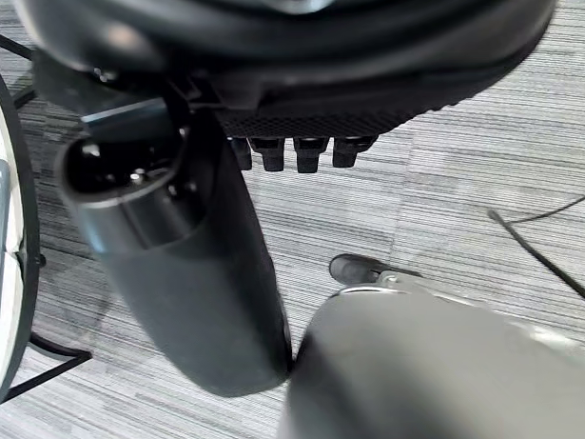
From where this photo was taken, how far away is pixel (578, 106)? 0.508 m
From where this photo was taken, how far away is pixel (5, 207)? 0.357 m
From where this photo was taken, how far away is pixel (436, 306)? 0.134 m
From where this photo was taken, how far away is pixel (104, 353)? 0.725 m
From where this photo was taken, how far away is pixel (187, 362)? 0.067 m
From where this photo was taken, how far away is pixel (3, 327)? 0.355 m
